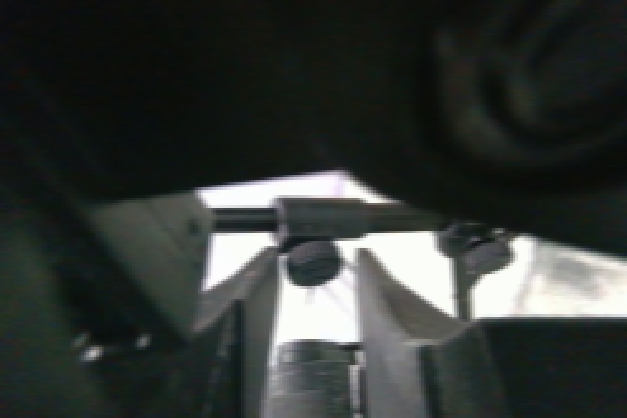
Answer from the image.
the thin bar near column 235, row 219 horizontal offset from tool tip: left by 0.028 m
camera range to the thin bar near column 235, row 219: 0.133 m
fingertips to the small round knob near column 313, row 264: 0.014 m
